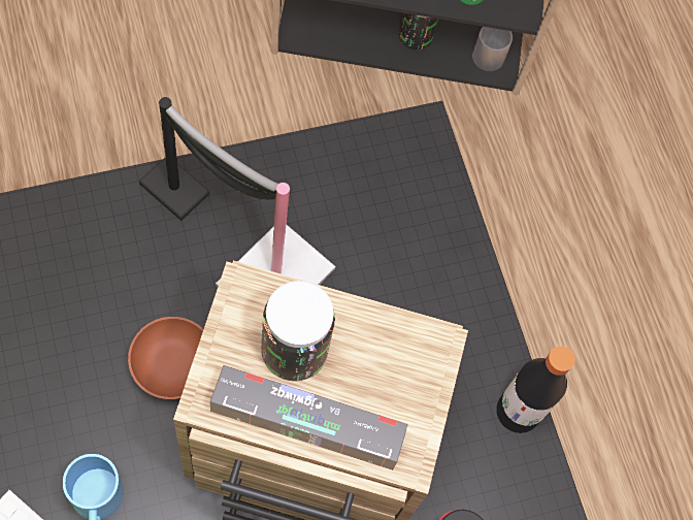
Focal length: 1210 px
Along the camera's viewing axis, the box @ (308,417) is 4 ft out.
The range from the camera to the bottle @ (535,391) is 5 ft.
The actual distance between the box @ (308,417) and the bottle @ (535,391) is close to 1 ft.
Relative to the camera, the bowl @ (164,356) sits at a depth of 5 ft.
